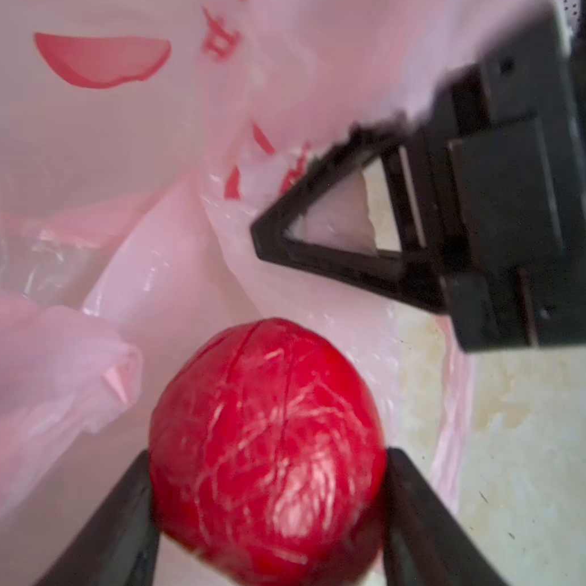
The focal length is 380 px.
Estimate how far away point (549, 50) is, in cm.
8.1
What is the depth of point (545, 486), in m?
0.239
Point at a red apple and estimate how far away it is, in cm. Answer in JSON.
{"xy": [263, 436], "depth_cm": 7.4}
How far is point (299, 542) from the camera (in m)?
0.069
